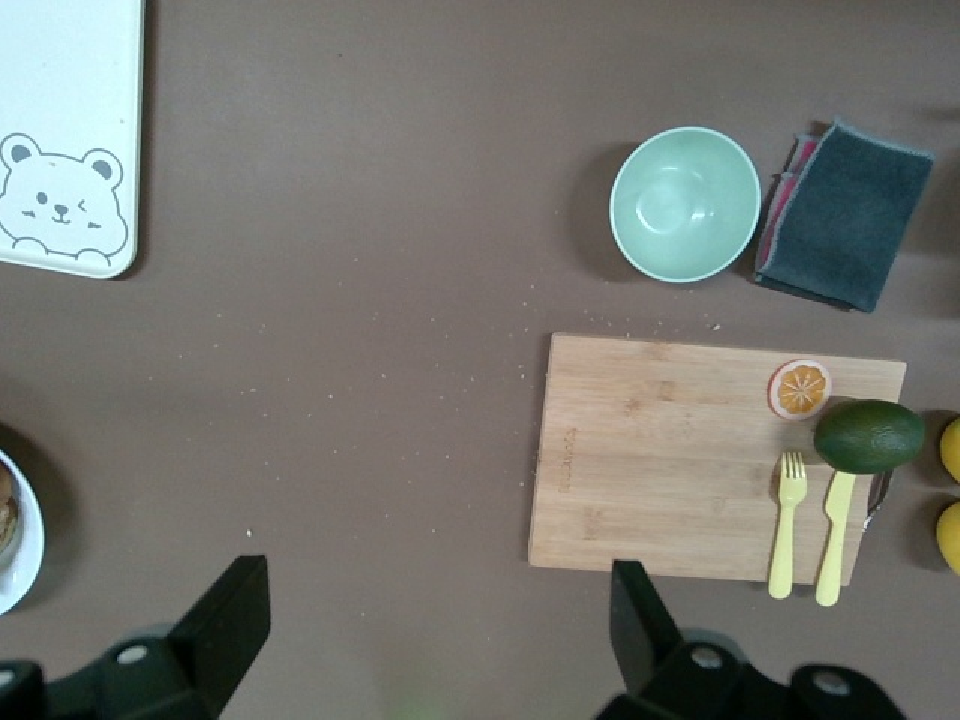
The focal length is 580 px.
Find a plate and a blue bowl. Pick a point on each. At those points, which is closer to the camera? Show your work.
Plate: at (27, 546), depth ≈ 56.5 cm
Blue bowl: at (684, 198), depth ≈ 49.3 cm
Compare the depths: 49.3 < 56.5
Closer: blue bowl
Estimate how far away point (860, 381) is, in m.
0.530
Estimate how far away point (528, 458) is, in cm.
56.6
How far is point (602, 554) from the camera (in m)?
0.575
